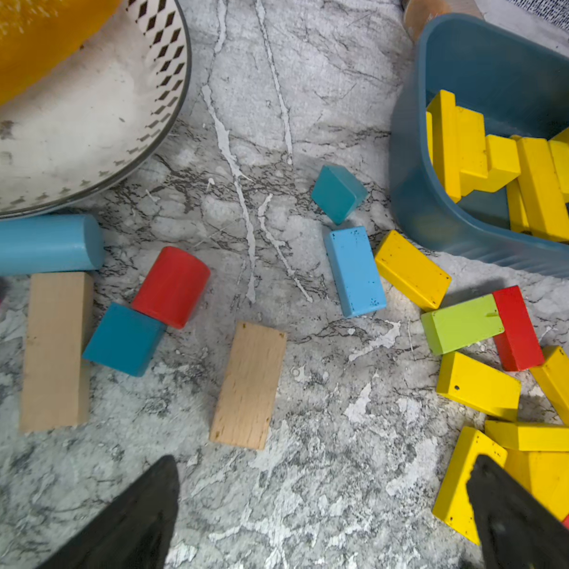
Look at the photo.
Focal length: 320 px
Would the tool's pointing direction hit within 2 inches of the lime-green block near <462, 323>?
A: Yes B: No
B
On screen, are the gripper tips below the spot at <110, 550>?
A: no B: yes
A
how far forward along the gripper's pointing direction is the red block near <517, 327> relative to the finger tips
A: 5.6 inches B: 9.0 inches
A
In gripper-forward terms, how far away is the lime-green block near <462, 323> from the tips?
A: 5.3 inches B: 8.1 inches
A
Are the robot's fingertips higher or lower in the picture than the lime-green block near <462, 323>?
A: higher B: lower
B
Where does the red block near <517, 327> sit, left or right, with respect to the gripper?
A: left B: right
B
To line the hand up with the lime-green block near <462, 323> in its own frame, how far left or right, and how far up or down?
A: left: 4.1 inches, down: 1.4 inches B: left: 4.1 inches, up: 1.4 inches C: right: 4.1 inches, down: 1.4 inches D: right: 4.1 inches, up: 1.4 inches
C
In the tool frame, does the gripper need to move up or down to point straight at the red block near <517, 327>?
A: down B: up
A
